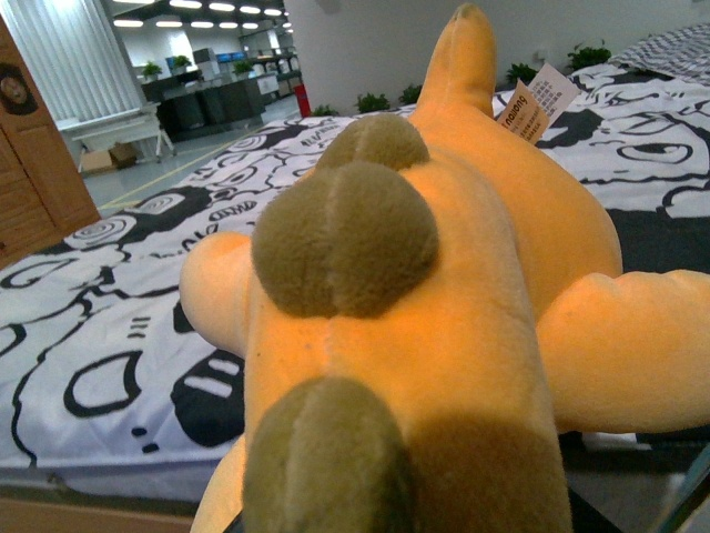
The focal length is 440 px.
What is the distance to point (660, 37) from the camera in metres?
1.216

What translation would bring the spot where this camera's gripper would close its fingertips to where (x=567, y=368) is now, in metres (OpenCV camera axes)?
(0.044, 0.001, 0.007)

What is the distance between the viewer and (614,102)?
0.834 meters

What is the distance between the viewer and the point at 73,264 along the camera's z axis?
25.31 inches

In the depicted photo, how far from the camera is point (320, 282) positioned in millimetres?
58

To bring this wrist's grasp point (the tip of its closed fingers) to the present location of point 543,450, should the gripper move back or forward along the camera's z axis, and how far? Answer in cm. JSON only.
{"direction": "back", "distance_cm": 4.4}

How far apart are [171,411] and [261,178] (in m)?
0.661

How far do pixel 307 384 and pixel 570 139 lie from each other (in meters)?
0.755

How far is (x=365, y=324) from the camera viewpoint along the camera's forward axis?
0.060m

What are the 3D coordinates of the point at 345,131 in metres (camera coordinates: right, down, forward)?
(-0.002, -0.026, 0.083)

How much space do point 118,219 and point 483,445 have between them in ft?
3.012

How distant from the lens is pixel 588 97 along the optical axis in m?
0.933

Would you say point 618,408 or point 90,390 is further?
point 90,390

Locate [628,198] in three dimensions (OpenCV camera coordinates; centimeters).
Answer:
(27.7, -7.4, 44.4)

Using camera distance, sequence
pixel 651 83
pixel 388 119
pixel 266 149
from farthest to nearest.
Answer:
pixel 266 149
pixel 651 83
pixel 388 119

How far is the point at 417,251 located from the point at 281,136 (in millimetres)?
1372

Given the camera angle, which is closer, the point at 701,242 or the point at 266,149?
the point at 701,242

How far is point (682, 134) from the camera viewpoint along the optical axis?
580 mm

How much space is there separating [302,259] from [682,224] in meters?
0.429

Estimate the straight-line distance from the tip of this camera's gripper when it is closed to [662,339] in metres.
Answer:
0.066

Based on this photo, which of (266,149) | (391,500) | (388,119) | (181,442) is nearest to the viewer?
(391,500)

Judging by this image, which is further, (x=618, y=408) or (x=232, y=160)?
(x=232, y=160)

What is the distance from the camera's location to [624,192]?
45.9 cm

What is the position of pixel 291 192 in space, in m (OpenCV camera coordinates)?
(-0.009, -0.011, 0.064)

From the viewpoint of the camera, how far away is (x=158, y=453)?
32.8cm

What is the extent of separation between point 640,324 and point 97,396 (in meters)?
0.383

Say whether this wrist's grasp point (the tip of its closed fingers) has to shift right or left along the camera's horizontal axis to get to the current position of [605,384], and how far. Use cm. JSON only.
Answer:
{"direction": "right", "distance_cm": 5.3}
